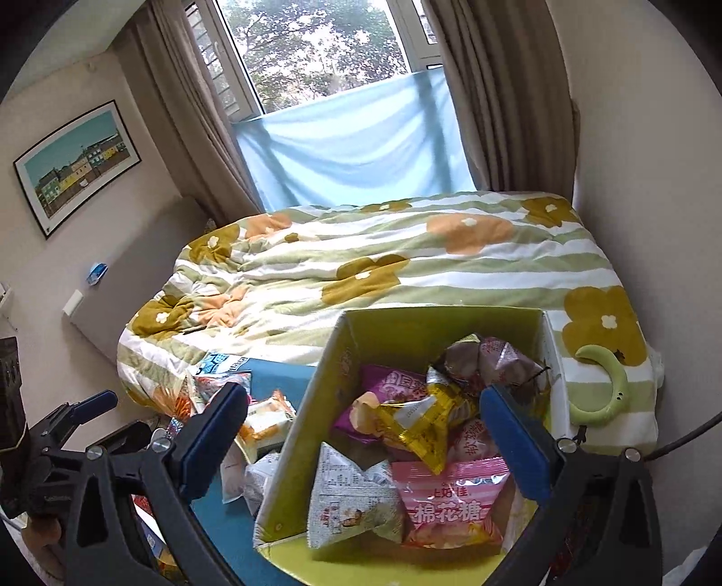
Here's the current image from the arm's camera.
Prompt: How far from the camera would you say point (386, 139) is? Report lengths in m.
Response: Maybe 1.193 m.

Prompt: If I'm looking through this camera, how far away is point (326, 493)? Report lengths in m.
Response: I'd say 0.218 m.

Prompt: What's the distance from my viewpoint to point (277, 237)? Report lengths in m.
Response: 1.145 m from the camera.

Prompt: What depth would a depth sensor at the camera report for point (237, 213)? Report lengths in m.
Response: The depth is 1.441 m.

Prompt: Compared with point (403, 235), is point (224, 522) closer to the camera?
Response: Yes

